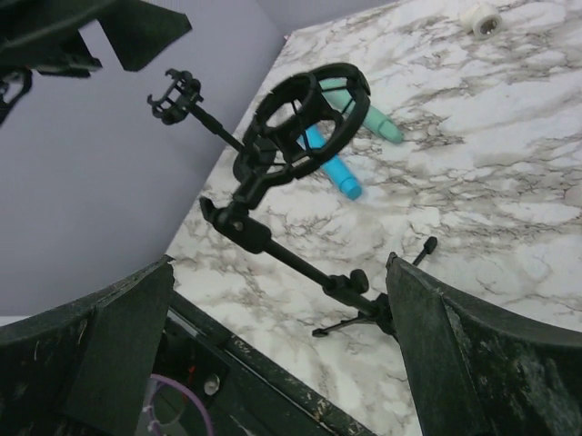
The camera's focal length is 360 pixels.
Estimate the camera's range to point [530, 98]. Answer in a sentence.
The camera is separated from point [530, 98] by 45.1 cm.

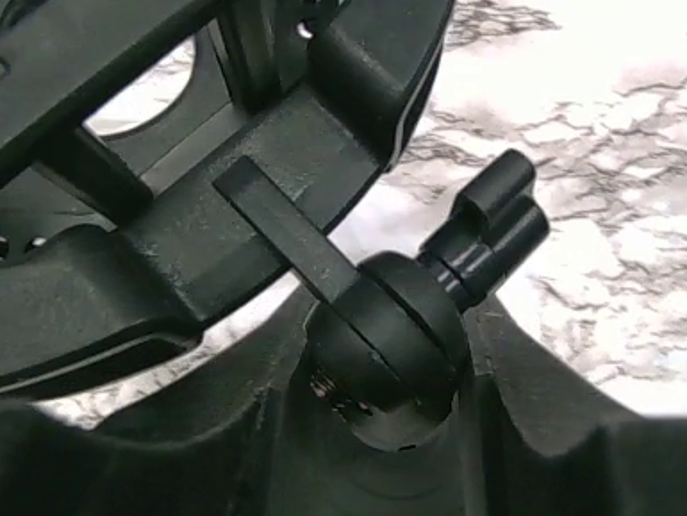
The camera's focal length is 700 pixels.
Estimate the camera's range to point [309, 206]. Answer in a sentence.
The camera is separated from point [309, 206] by 10.6 cm.

